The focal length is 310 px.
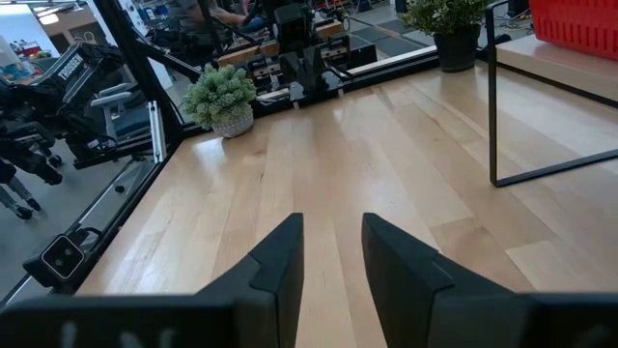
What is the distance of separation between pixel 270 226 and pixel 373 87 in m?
0.47

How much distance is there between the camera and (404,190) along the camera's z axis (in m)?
0.37

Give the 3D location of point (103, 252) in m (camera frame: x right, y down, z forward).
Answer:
(-0.299, 0.114, 0.452)

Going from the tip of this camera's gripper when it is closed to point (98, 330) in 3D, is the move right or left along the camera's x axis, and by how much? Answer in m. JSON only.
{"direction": "left", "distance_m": 0.034}

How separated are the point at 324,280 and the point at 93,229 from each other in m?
0.39

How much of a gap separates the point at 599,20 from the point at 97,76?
1.07 meters

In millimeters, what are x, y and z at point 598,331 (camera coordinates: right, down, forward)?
(34, 18, 36)

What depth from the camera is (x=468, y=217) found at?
12.18 inches

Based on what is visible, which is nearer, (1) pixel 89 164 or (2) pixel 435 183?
(2) pixel 435 183

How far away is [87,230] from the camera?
1.505 ft

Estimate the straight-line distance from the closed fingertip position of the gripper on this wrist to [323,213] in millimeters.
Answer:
272

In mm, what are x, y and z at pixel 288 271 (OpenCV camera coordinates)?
(-4, 20, 65)

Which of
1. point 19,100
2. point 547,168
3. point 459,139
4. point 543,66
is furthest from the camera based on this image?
point 19,100

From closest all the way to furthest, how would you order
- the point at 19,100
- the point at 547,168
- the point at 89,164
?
the point at 547,168 < the point at 19,100 < the point at 89,164

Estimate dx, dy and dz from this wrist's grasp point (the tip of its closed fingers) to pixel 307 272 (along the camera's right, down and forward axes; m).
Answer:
(-0.012, 0.077, 0.199)

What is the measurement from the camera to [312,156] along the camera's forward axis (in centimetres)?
51.4

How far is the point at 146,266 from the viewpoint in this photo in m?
0.39

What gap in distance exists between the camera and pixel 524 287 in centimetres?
23.5

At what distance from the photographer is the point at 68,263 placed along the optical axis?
39.8 centimetres

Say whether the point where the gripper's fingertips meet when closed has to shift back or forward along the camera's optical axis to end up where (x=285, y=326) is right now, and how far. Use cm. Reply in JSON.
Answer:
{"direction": "back", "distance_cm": 5.0}

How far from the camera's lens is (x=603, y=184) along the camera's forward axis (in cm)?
29.7

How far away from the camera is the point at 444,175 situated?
1.234 ft

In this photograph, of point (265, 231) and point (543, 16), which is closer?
point (265, 231)

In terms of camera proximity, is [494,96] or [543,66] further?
[543,66]

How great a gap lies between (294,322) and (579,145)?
424 millimetres

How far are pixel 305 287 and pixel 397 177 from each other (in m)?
0.19

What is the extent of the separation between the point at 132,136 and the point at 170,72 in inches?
8.68
